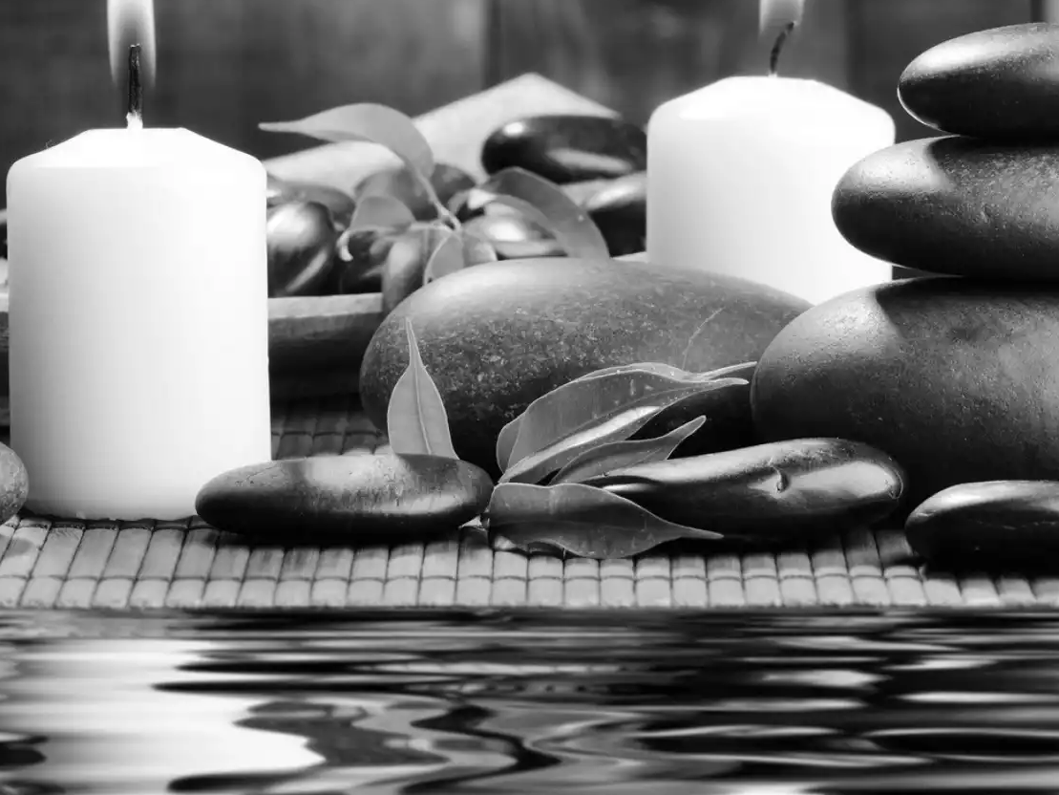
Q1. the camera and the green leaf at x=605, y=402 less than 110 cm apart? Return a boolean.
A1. true

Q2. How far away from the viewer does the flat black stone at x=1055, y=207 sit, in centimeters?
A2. 53.5 cm

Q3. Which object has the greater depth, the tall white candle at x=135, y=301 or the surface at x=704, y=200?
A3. the surface at x=704, y=200

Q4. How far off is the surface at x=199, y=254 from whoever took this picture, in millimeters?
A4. 555 mm

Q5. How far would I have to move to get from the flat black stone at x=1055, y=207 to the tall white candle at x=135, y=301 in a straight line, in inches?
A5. 6.8 in

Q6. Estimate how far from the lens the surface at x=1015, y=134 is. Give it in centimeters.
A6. 55.3 cm

